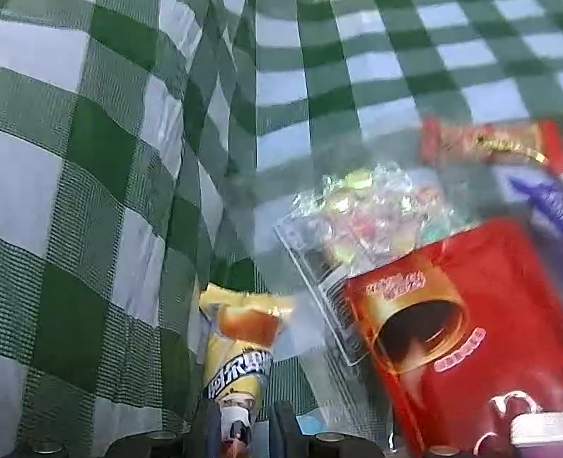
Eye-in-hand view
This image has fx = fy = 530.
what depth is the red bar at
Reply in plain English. 243 mm or so.
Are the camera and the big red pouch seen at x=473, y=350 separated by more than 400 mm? No
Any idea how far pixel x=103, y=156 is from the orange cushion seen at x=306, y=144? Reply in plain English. I can't answer that: there isn't an orange cushion in the photo.
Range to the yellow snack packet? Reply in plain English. Looks like 155 mm.
